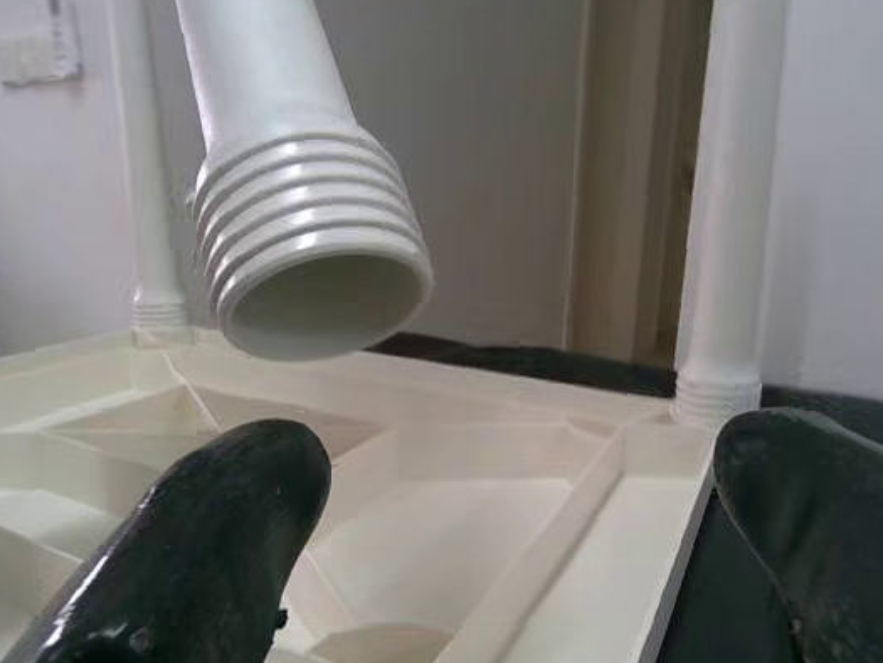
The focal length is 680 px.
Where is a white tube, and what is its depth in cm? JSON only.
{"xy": [737, 286], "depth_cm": 36.6}
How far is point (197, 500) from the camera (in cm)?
7.1
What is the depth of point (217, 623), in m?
0.067
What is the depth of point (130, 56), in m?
0.545
